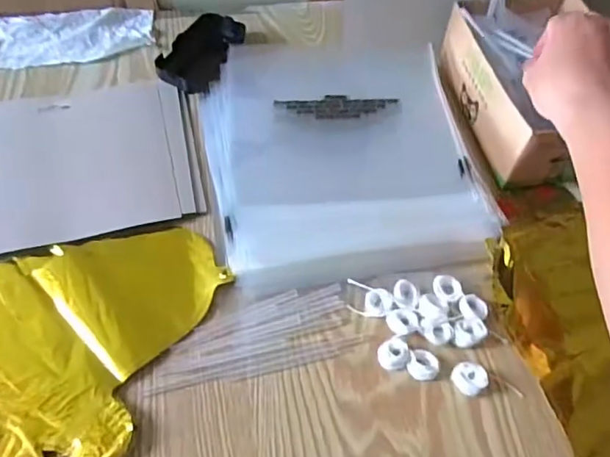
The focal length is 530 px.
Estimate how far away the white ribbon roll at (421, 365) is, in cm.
37.2
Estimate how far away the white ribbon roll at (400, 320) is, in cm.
38.5
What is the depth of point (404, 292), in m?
0.394
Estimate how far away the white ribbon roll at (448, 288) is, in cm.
40.2
